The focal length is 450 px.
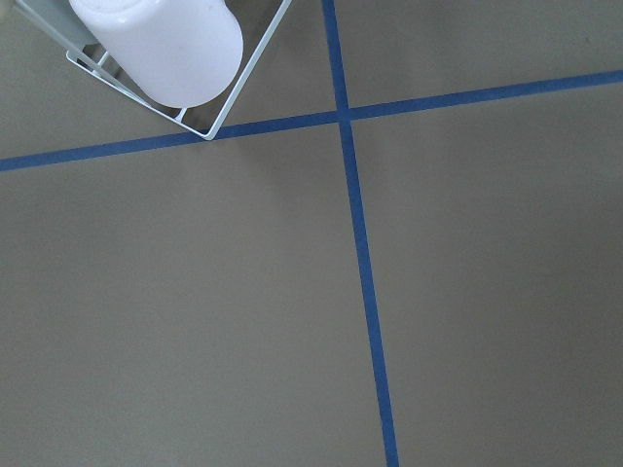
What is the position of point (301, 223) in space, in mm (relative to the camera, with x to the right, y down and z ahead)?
(-9, -11, 372)

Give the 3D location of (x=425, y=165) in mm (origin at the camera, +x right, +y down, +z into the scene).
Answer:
(93, -58, 371)

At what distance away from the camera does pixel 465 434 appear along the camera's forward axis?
369mm

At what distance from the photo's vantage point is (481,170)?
1.213ft

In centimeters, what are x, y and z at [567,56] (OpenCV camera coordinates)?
(20.8, -14.7, 36.9)

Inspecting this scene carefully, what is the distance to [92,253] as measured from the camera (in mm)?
375

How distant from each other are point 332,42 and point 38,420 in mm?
398

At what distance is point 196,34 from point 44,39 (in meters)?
0.222

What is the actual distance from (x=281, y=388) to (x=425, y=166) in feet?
0.712

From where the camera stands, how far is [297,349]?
0.372 m

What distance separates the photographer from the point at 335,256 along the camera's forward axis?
0.372 metres

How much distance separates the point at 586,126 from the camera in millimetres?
368

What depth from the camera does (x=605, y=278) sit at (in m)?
0.368

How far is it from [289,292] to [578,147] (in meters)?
0.264

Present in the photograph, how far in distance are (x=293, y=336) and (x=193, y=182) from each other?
15.1 centimetres

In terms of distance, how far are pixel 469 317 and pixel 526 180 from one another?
121mm

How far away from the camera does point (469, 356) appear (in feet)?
1.213

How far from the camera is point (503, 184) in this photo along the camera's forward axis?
1.212 feet
